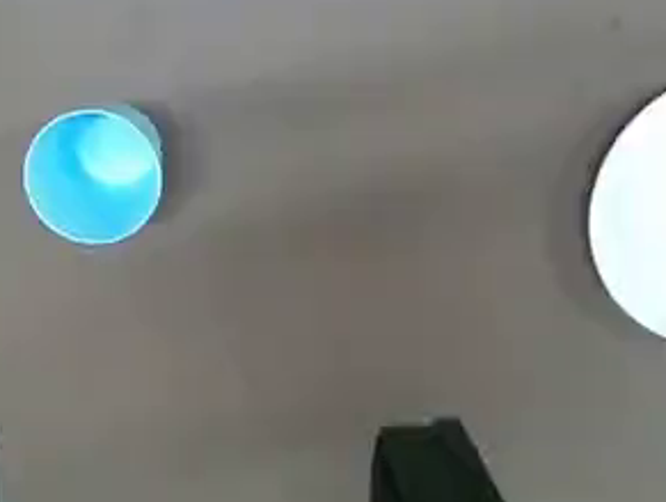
Question: How distant is the spot at column 447, row 136 from the spot at column 538, row 166 in centimeters? Format: JSON
Answer: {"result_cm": 6.3}

Question: Estimate the camera's range to the spot at column 662, row 72. Answer in centimeters. Format: JSON
Answer: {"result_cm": 56.6}

Question: How far apart, point to point, are the spot at column 662, row 72 and the spot at column 321, row 420 in centimeters? Format: JSON
Answer: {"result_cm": 31.9}

Question: What is the depth value of the spot at column 248, row 223 in centimeters? Format: JSON
Answer: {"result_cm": 57.7}

Question: Measure how far the spot at column 223, row 205 and the spot at column 525, row 58 are from each other. Answer in centimeters. Format: JSON
Answer: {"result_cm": 21.2}

Question: Estimate the distance from the camera to the spot at column 321, row 420. Answer in centimeters. Format: JSON
Answer: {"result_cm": 62.7}

Question: What distance is the spot at column 223, row 205 from the camera at in centimeters? Format: JSON
Answer: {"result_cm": 57.1}

